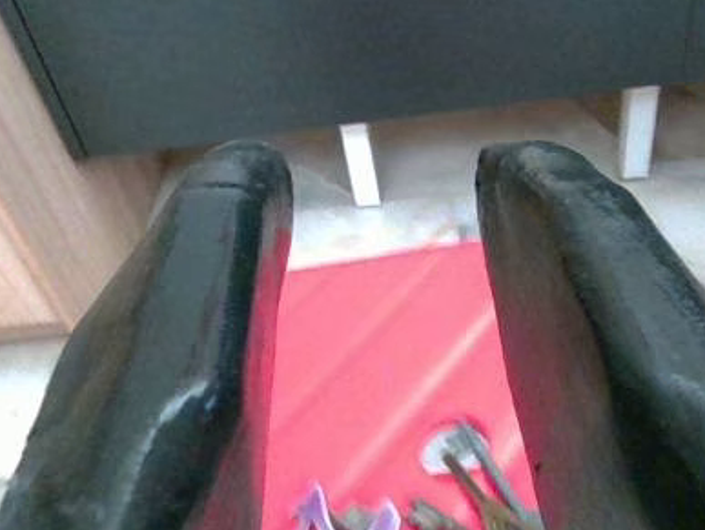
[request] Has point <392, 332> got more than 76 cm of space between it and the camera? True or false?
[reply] false
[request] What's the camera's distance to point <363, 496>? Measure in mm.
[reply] 315 mm
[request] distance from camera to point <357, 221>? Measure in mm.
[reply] 1132 mm
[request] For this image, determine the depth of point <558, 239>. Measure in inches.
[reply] 2.8 in
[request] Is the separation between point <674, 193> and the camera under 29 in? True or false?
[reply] false
